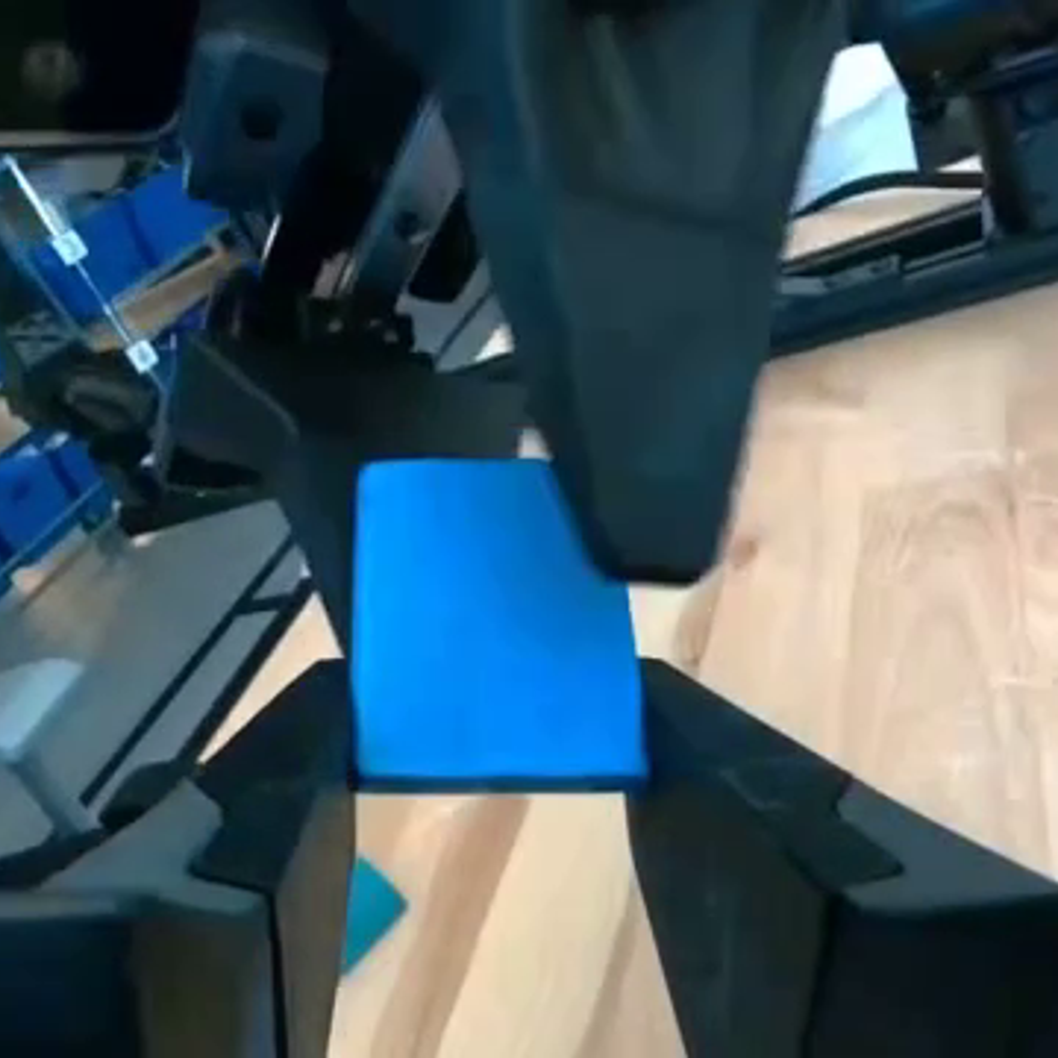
### Does the blue block seen at [495, 674] fit in 10 mm of space side to side?
No

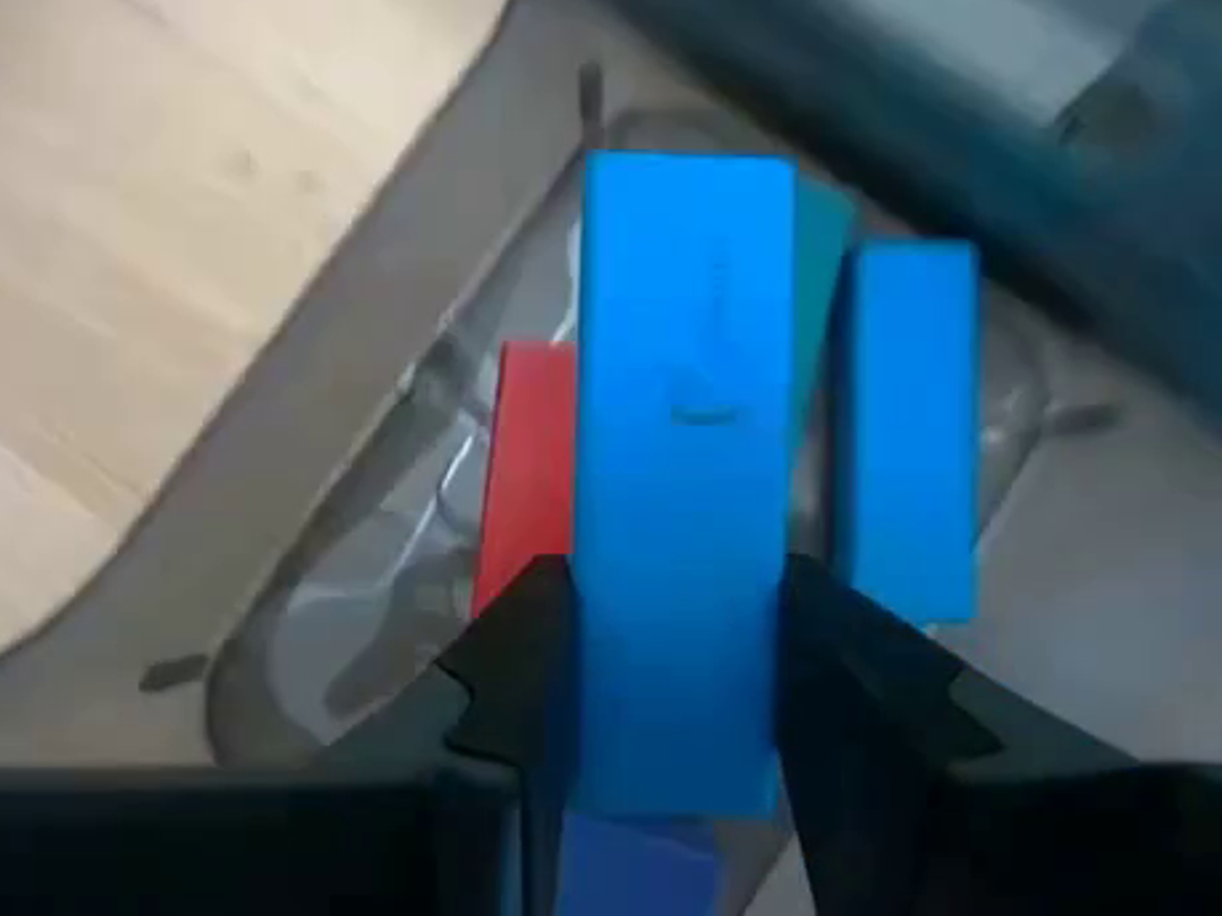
### Does the long blue block seen at [688, 214] fit in 40 mm of space side to side?
Yes

